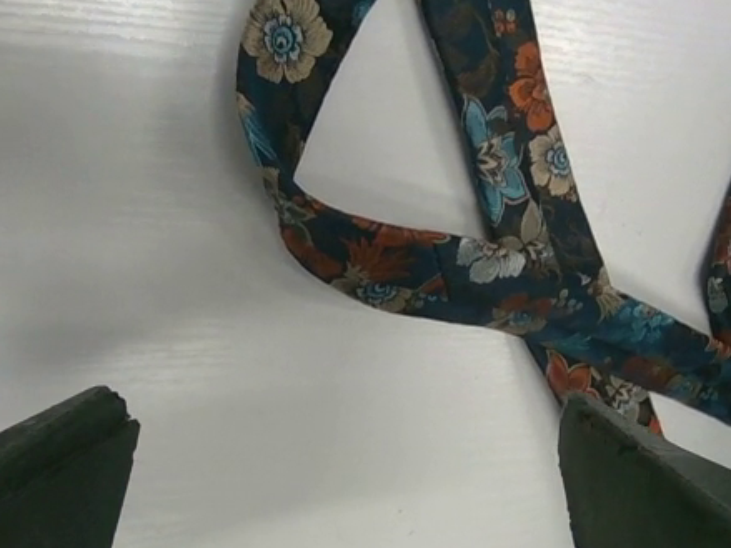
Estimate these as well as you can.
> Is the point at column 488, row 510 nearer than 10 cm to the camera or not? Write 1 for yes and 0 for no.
0
